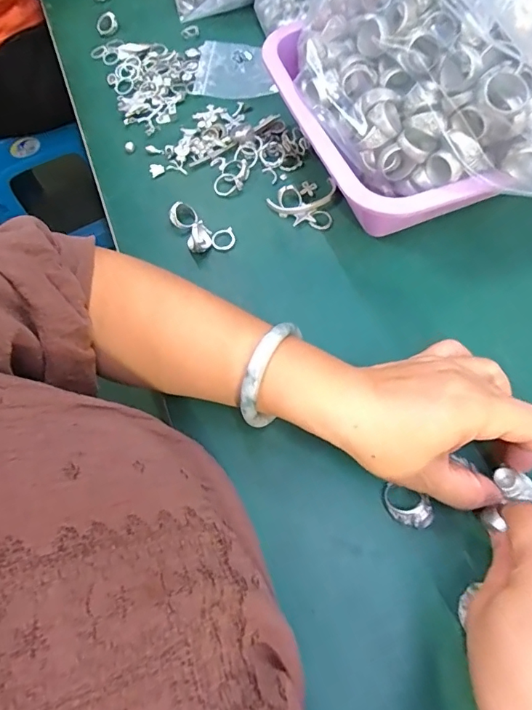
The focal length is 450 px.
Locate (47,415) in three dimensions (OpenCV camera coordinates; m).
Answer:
(-0.097, 0.025, 0.201)

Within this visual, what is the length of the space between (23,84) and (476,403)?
817 mm

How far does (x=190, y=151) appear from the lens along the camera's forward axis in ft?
1.341

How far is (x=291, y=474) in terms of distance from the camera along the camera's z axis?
12.67 inches

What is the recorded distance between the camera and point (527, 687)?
207 millimetres

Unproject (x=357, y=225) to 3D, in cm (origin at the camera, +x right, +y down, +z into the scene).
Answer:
(7.6, -11.3, 37.9)

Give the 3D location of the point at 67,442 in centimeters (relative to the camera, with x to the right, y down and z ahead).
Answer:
(-8.7, 3.6, 19.8)

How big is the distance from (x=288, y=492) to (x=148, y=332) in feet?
0.475

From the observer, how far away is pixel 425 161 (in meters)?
0.303

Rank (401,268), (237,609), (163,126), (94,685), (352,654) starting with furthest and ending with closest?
(163,126) → (401,268) → (352,654) → (237,609) → (94,685)

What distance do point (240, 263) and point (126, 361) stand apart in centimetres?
14.2

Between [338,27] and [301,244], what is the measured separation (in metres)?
0.170

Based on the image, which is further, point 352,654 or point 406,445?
point 352,654

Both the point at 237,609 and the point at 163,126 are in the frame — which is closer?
the point at 237,609

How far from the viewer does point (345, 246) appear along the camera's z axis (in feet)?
1.233

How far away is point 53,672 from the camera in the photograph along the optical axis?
0.523ft

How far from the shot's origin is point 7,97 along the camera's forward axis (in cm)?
67.7

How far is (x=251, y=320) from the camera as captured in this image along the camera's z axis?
300mm

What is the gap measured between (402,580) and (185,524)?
0.507ft

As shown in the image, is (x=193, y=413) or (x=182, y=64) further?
(x=182, y=64)

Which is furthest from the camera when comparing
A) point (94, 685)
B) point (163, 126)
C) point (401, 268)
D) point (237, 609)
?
point (163, 126)

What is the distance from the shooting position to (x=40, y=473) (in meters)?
0.179
